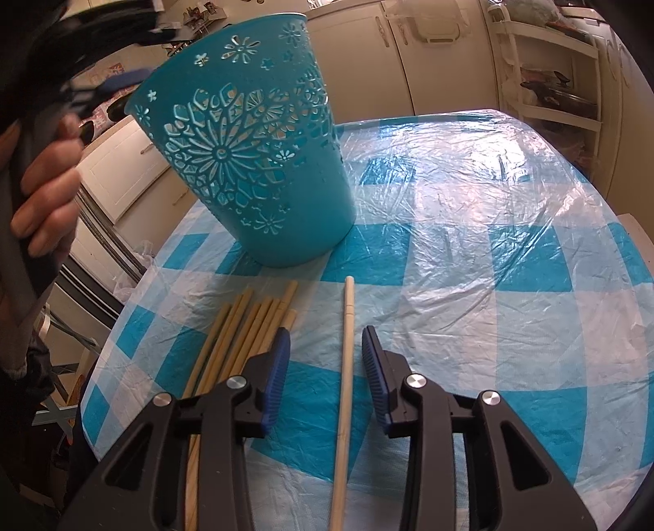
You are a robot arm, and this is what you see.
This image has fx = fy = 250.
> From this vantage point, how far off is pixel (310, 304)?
158 millimetres
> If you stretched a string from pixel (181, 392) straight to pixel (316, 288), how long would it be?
124 millimetres
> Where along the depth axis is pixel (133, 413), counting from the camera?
138 millimetres
